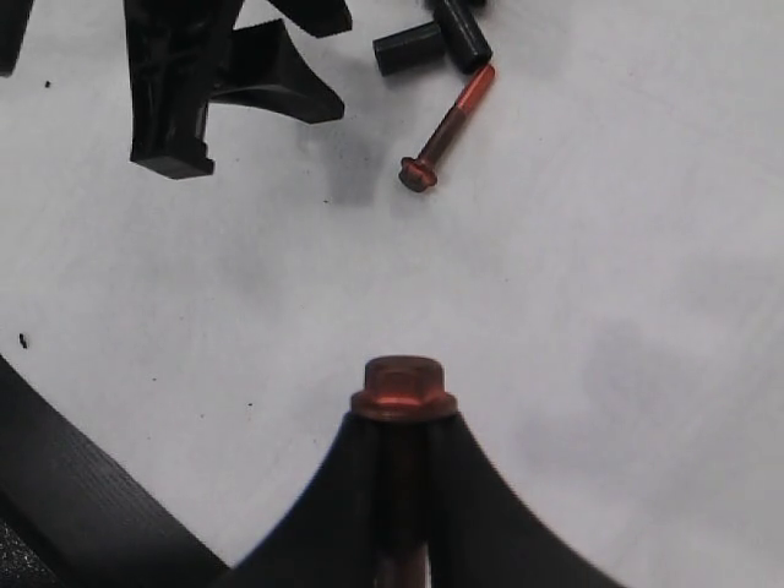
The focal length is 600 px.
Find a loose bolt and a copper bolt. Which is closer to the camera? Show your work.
Loose bolt: at (446, 130), depth ≈ 29.9 cm
Copper bolt: at (404, 382), depth ≈ 10.4 cm
Depths: 10.4 < 29.9
Closer: copper bolt
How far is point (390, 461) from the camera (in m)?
0.102
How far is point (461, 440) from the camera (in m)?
0.101
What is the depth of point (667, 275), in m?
0.292
